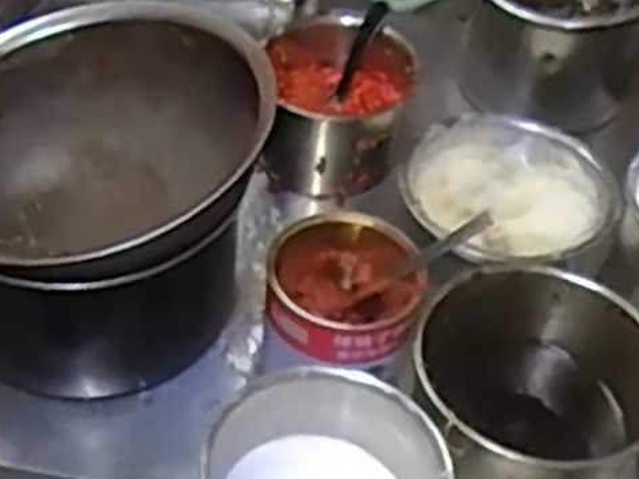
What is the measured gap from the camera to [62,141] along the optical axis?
0.752m

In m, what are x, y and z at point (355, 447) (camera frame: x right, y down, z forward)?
(0.021, 0.125, 0.623)

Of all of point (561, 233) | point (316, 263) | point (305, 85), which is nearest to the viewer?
point (316, 263)

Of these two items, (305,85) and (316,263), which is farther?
(305,85)

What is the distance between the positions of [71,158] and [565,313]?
14.08 inches

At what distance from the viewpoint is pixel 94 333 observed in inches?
29.53

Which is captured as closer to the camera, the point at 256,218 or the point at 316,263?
the point at 316,263

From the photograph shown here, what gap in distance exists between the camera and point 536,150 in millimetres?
871

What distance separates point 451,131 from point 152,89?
26.4 centimetres

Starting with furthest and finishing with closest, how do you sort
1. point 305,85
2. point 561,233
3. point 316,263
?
1. point 305,85
2. point 561,233
3. point 316,263

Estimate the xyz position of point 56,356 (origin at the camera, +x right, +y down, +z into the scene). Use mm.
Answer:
(-193, 86, 737)

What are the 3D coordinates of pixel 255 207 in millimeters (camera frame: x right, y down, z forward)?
(-55, -26, 863)

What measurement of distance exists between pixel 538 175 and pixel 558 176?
1.6 cm

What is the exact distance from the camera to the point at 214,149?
726 millimetres

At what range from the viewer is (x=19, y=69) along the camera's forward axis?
29.01 inches

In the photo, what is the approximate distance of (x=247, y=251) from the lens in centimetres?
85.4

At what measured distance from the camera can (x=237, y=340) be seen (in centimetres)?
76.3

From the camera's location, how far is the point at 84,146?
0.752 metres

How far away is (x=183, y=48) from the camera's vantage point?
747 mm

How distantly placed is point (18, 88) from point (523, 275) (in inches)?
15.03

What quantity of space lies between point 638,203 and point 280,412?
0.301 m

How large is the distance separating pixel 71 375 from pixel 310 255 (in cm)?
19.4
